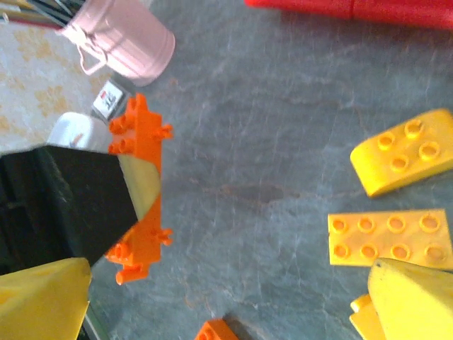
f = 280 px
[request] Cutting a strip off one side of this photo to lose the yellow brick at 413,151 but keep the orange block at 214,329, which side should I cut, left or right?
[reply] Right
[request] If the gripper's shell got scuffed by the yellow brick at 413,151, which side, left or right in the camera's view, would the scuff least likely be on?
[reply] Left
